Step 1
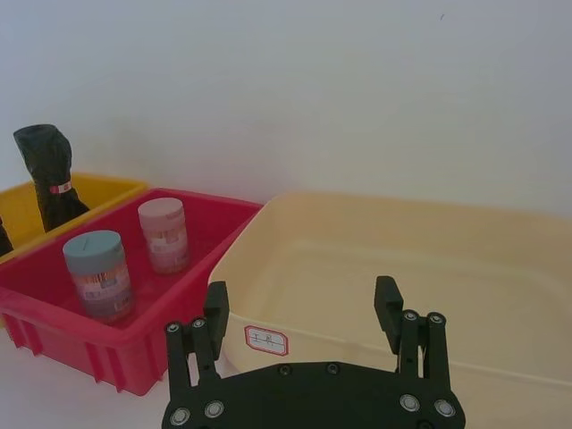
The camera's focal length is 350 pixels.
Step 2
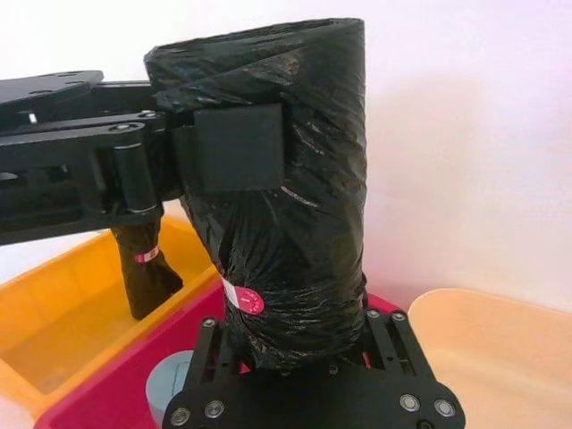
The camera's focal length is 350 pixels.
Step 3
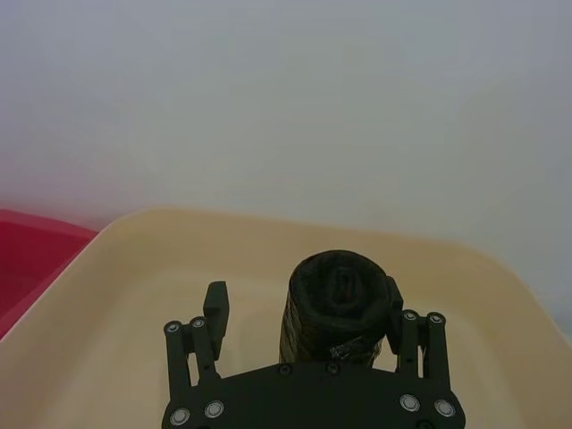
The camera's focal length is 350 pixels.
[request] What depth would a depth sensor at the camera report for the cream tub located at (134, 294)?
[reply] 32.5 centimetres
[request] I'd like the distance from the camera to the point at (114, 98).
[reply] 28.2 centimetres
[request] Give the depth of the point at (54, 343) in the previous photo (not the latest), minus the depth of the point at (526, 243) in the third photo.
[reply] 8.4 centimetres
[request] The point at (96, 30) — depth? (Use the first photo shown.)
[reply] 45.6 centimetres
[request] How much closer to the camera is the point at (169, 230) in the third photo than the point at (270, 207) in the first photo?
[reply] 9.2 centimetres
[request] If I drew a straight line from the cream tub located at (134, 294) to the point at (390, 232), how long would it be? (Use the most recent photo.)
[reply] 24.2 centimetres
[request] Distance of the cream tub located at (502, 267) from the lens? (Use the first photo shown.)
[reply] 41.3 centimetres
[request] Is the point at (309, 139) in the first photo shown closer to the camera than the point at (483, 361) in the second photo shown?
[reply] Nope
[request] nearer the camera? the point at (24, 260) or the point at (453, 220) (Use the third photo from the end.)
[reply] The point at (24, 260)
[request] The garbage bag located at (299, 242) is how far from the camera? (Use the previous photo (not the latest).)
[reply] 9.6 centimetres
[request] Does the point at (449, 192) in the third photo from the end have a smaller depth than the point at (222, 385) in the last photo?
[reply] Nope
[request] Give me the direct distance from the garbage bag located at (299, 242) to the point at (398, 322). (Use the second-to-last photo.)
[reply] 7.0 centimetres
